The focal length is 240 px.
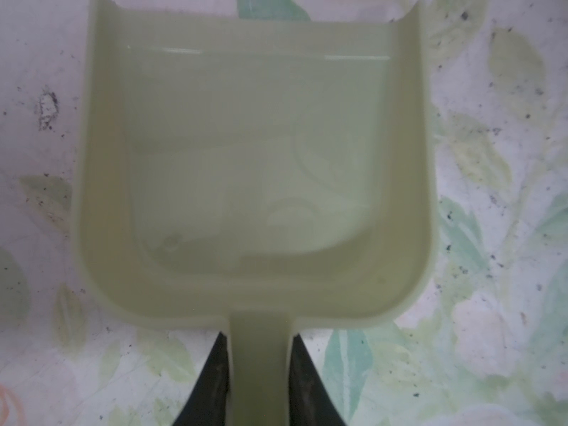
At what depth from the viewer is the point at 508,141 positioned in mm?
131

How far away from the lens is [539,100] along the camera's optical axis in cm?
13.1

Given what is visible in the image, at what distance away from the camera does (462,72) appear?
4.98 inches

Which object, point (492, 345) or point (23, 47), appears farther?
point (492, 345)

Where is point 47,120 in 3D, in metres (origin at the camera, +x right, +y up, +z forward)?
(-0.122, 0.044, 0.109)

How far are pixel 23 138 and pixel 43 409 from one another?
13.7 cm

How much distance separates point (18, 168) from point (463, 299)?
24.0cm

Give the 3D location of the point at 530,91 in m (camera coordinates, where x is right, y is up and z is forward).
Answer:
(0.120, 0.056, 0.130)

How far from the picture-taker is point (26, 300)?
115 millimetres

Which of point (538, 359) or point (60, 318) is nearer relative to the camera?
point (60, 318)

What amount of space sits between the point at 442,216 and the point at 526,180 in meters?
0.044

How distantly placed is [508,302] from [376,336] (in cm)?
7.0

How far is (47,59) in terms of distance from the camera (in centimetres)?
10.6

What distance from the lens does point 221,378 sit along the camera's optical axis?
7.3 cm

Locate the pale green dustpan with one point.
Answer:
(258, 166)

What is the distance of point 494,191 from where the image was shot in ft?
0.437

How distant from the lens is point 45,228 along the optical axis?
11.3 centimetres
